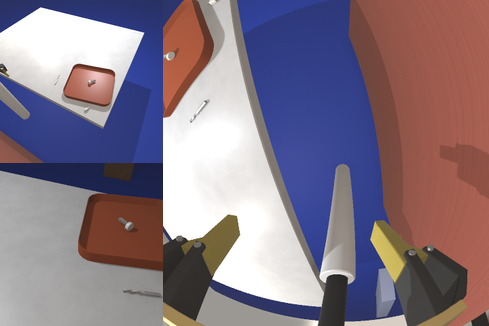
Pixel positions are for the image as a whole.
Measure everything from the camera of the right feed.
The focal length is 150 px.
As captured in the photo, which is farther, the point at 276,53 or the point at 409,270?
the point at 276,53

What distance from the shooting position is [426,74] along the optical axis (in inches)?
8.43

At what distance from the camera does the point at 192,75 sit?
180mm

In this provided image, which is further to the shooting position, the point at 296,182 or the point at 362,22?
the point at 296,182

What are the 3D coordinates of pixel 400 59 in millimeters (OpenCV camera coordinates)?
(191, -248, 285)

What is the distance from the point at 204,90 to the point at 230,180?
0.19m

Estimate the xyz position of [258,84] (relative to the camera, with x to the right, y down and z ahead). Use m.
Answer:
(-0.429, -0.519, 0.843)

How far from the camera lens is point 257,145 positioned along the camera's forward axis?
0.23 metres

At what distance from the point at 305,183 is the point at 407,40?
3.174ft

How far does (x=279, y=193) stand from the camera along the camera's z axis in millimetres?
258

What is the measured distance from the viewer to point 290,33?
710 mm

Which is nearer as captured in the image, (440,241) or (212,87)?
(212,87)

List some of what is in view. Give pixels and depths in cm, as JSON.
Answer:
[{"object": "tray", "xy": [181, 57], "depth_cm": 17.4}]

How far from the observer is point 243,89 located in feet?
0.66

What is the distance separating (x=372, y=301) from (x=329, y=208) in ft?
6.81

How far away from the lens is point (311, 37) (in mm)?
717

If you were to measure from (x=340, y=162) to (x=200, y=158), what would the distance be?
0.80 metres

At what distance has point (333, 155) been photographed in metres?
0.96
